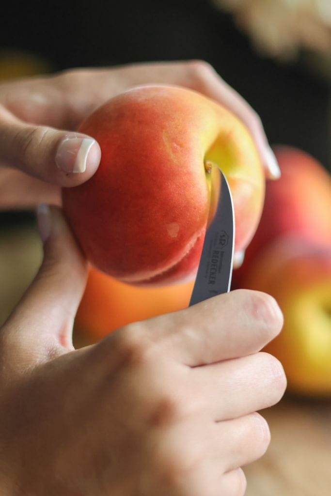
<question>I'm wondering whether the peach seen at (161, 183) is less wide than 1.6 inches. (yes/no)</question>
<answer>No</answer>
